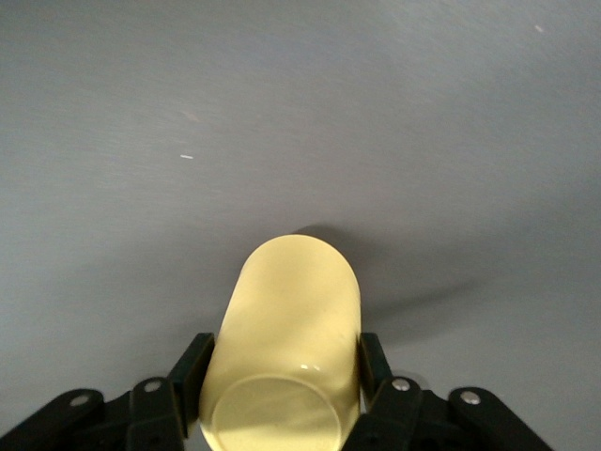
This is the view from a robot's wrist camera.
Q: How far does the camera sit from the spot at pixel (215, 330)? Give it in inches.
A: about 8.8in
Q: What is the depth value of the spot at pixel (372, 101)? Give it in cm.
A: about 18.2cm
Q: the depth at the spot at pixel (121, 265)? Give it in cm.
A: about 21.7cm
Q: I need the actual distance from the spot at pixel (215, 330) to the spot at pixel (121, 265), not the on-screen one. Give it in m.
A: about 0.069m
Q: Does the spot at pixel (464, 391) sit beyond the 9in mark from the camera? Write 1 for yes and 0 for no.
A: 0
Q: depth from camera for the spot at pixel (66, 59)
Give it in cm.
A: about 18.8cm
